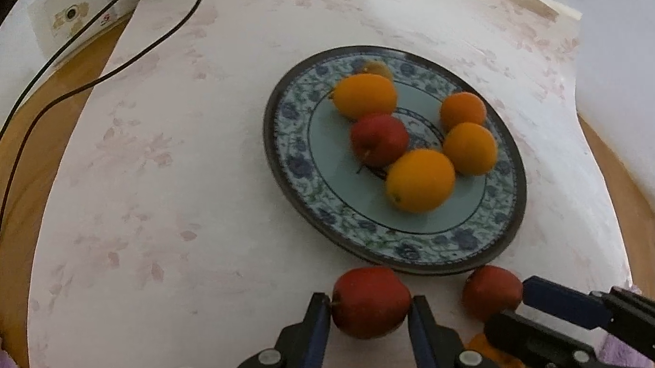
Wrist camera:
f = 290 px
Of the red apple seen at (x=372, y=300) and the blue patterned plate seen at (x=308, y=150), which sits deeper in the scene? The blue patterned plate is more distant.
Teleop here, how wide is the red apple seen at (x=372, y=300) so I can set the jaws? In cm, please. I'd put it at 3.1 cm.
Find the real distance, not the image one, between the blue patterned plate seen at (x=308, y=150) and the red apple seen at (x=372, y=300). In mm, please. ~95 mm
